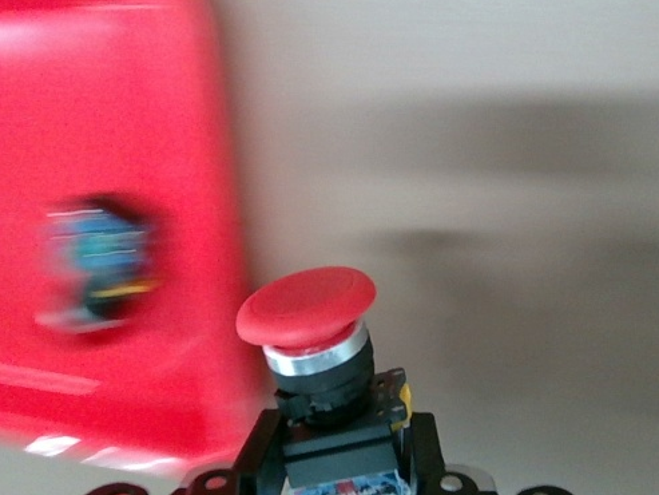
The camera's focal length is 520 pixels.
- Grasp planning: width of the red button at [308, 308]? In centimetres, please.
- 4 centimeters
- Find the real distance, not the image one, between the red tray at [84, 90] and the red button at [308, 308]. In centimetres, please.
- 18 centimeters
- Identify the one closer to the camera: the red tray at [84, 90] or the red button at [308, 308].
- the red button
